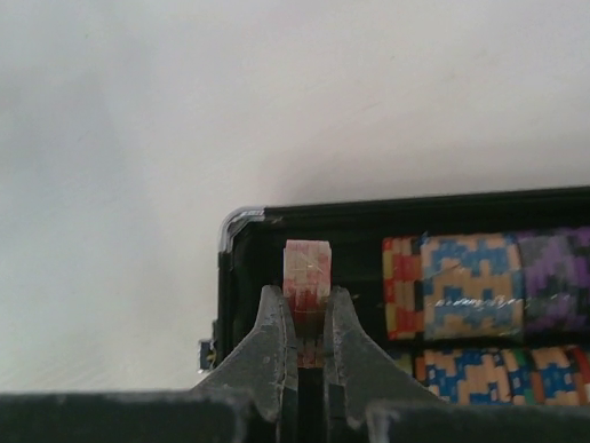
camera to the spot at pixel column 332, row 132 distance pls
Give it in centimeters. I'd estimate 24.4 centimeters.
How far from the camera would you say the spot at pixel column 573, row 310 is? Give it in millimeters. I'd say 161 millimeters.
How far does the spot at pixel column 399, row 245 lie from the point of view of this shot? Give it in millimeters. It's roughly 183 millimeters from the lens.
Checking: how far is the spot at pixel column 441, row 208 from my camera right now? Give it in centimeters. I'd estimate 18.8 centimeters.
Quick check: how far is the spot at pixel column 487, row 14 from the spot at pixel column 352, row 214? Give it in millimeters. I get 130 millimeters.
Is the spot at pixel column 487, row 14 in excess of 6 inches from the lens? yes
